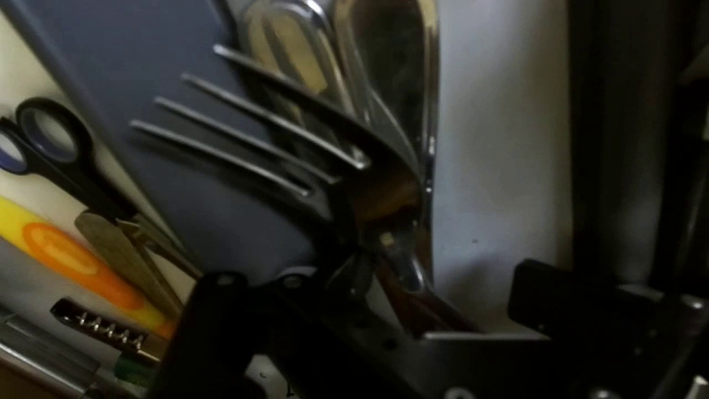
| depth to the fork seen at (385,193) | 118 millimeters. |
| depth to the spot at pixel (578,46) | 98 millimeters. |
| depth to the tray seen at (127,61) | 90 millimeters. |
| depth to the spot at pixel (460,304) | 163 millimeters. |
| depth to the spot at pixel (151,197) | 101 millimeters. |
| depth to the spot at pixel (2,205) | 197 millimeters. |
